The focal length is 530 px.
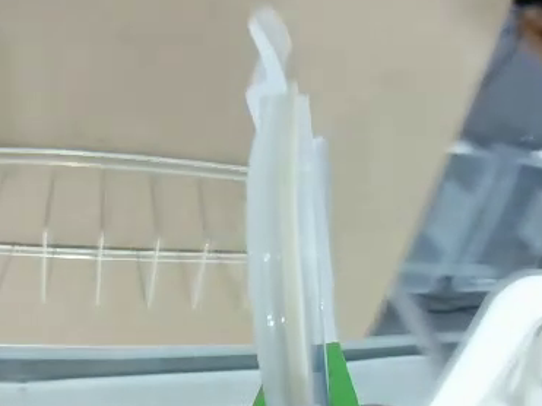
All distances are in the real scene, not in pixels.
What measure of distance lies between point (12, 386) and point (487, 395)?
1.483 m

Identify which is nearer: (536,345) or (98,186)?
(98,186)

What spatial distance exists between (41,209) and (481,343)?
58.9cm

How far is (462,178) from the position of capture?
152.9cm

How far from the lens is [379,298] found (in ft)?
1.832

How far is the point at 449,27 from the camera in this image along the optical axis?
40.3 cm

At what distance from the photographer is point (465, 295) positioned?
72.19 inches

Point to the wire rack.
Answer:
(76, 249)

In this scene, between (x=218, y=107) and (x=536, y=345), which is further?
(x=536, y=345)

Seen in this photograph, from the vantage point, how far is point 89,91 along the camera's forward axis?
0.376 metres

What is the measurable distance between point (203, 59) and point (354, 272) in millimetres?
266

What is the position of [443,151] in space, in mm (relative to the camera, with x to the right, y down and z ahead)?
(157, -50, 470)

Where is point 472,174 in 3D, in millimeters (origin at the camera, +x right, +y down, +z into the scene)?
(608, -96, 1532)

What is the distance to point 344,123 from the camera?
0.433 m

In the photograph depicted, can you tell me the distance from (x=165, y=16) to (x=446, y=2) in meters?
0.217

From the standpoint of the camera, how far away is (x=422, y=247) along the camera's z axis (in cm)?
164.0

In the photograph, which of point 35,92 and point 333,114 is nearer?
point 35,92

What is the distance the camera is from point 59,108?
37.8 centimetres
